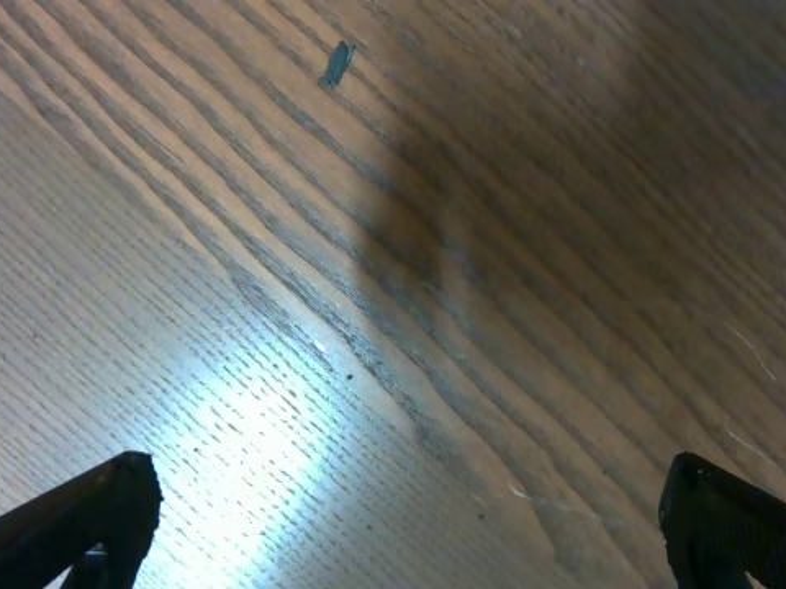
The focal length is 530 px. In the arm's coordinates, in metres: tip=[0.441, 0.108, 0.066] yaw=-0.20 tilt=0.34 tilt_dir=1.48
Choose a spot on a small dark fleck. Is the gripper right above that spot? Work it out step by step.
Small dark fleck: at (339, 59)
Spot straight below the gripper: (406, 369)
Error right in the picture ≈ -0.021 m
Error up in the picture ≈ 0.098 m
Picture right, in the arm's axes = (cos(yaw), sin(yaw)) = (cos(-0.20), sin(-0.20)) = (0.980, -0.199)
Picture up, in the arm's axes = (-sin(yaw), cos(yaw)) = (0.199, 0.980)
Move = error right · picture right + error up · picture up = -0.021 · (0.980, -0.199) + 0.098 · (0.199, 0.980) = (-0.001, 0.100) m
New position = tip + move = (0.441, 0.108) + (-0.001, 0.100) = (0.440, 0.208) m
Length of the move = √((-0.001)² + 0.100²) = 0.100 m
Lined up (within 0.02 m)? 0.100 ≥ 0.02, so no
